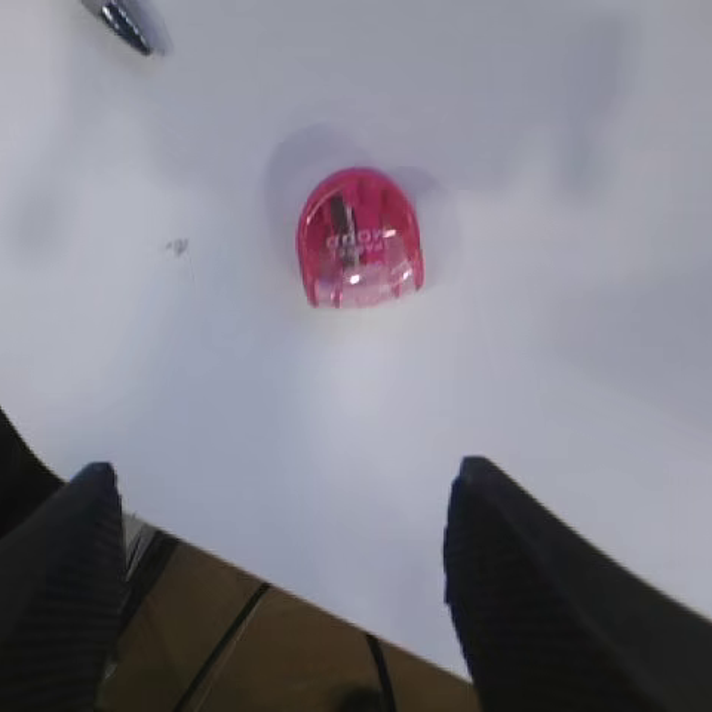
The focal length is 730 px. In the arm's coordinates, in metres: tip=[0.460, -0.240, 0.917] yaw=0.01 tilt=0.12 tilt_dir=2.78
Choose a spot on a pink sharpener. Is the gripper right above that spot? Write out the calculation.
Pink sharpener: pixel (358, 239)
Spot straight below the gripper: (312, 283)
Gap right in the image ≈ 0.013 m
Gap up in the image ≈ 0.013 m
Image right, in the arm's axes = (cos(yaw), sin(yaw)) = (cos(0.01), sin(0.01)) = (1.000, 0.010)
Image up, in the arm's axes = (-sin(yaw), cos(yaw)) = (-0.010, 1.000)
Move = gap right · image right + gap up · image up = 0.013 · (1.000, 0.010) + 0.013 · (-0.010, 1.000) = (0.013, 0.013) m
Target = tip + move = (0.460, -0.240) + (0.013, 0.013) = (0.473, -0.227) m
Length of the move = √(0.013² + 0.013²) = 0.018 m
Lined up (within 0.02 m)? 0.018 < 0.02, so yes
